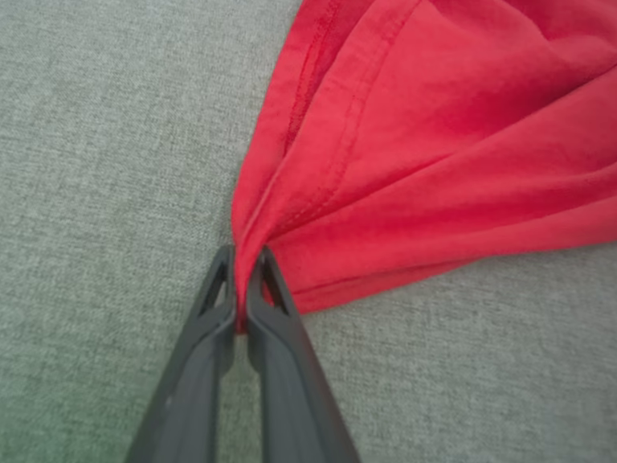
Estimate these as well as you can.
Input: How far does the camera sit from the spot at x=365, y=388 in inches? Format: JSON
Output: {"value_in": 4.5}
Input: Estimate how far from the lens the spot at x=194, y=251 is. In inches, please. Format: JSON
Output: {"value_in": 4.4}
Input: i need the depth for the spot at x=249, y=11
In inches, please. Format: JSON
Output: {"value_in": 7.4}
Input: How far does the camera sit from the spot at x=509, y=140 in inches? Format: JSON
Output: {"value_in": 6.6}
Input: Where along the depth axis is the spot at x=378, y=51, counting from the camera in inches? Format: JSON
Output: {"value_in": 6.7}
Input: How far do you reckon the spot at x=194, y=251 is from the spot at x=378, y=51 in inches? Format: JSON
Output: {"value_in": 4.7}
Input: If I'm looking through this camera, how far away is the spot at x=450, y=405 in inches? Format: JSON
Output: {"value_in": 4.7}
Input: What distance is there between the spot at x=411, y=44 and the spot at x=450, y=405 in inches? Format: JSON
Output: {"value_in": 5.7}
